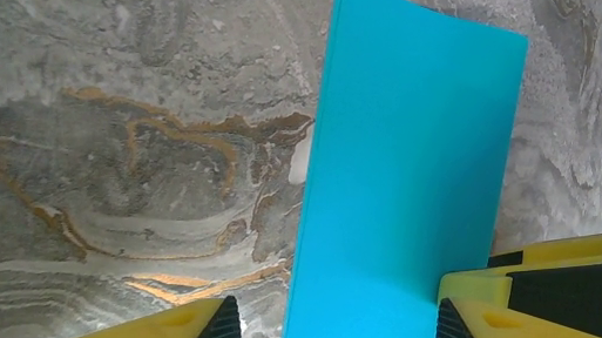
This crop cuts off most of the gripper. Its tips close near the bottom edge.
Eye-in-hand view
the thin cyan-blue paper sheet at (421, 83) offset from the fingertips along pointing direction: 0.09 meters
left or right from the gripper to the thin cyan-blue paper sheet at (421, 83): Right
